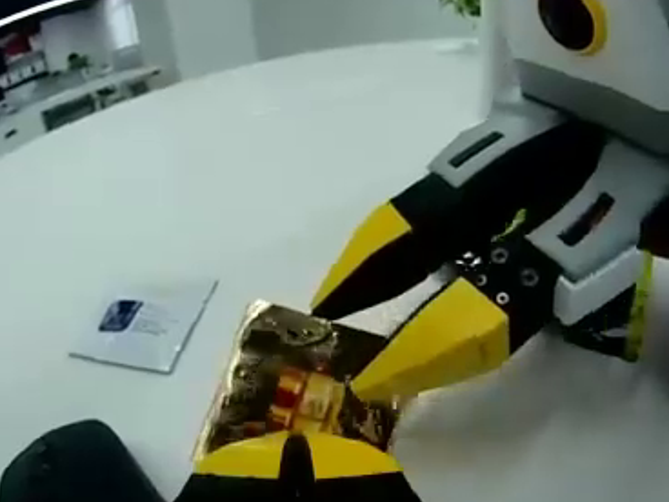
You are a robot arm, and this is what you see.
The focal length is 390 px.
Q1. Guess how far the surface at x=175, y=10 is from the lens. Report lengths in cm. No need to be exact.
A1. It's roughly 206 centimeters from the lens.

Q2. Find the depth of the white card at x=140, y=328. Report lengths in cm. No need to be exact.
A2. Estimated at 17 centimeters.

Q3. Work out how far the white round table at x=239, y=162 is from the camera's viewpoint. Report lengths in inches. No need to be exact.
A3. I'd estimate 13 inches.

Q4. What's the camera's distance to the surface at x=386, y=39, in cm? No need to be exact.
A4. Estimated at 258 centimeters.

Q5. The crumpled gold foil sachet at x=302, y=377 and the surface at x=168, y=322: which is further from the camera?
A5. The surface at x=168, y=322, by depth.

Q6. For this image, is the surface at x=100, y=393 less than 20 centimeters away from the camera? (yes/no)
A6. yes

